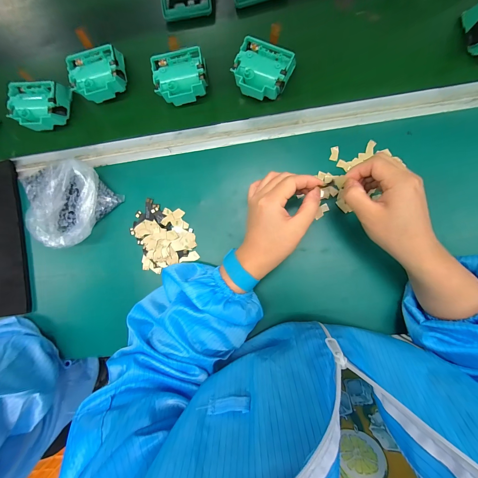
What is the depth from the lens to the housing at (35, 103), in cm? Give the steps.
Opposite edges: (6, 106), (70, 106)
Physical size parallel to the image plane ≈ 10.3 cm
Apparent size = 70 - 6 = 64 px
Focal length ≈ 240 px
Depth = focal length × physical size / apparent size = 240 × 10.3 / 64 = 38.6 cm
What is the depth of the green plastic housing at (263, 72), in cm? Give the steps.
Opposite edges: (234, 60), (288, 81)
Physical size parallel to the image plane ≈ 8.4 cm
Apparent size = √((288 - 234)² + (81 - 60)²) = 58 px
Depth = focal length × physical size / apparent size = 240 × 8.4 / 58 = 34.8 cm
